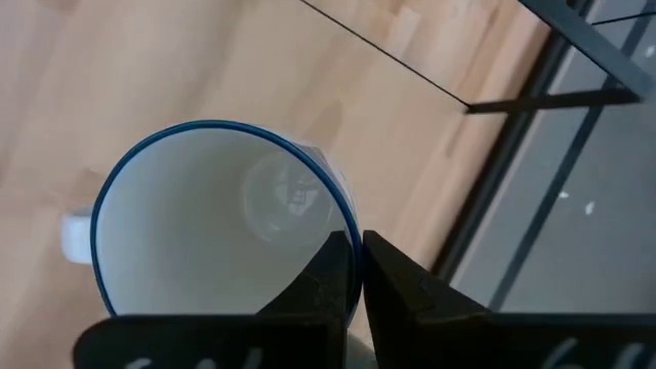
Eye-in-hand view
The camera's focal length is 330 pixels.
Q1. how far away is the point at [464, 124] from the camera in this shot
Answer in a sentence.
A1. From the viewpoint of this photo, the point at [464, 124] is 343 mm away.

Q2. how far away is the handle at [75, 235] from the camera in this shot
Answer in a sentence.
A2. From the viewpoint of this photo, the handle at [75, 235] is 112 mm away.

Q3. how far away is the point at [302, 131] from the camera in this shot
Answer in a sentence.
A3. From the viewpoint of this photo, the point at [302, 131] is 259 mm away.

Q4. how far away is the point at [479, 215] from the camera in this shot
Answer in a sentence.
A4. From the viewpoint of this photo, the point at [479, 215] is 346 mm away.

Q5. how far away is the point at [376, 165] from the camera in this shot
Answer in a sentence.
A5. From the viewpoint of this photo, the point at [376, 165] is 279 mm away.

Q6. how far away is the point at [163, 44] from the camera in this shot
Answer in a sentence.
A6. From the viewpoint of this photo, the point at [163, 44] is 264 mm away.

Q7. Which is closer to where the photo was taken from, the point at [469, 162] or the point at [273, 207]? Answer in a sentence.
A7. Between the point at [469, 162] and the point at [273, 207], the one that comes first in depth is the point at [273, 207].

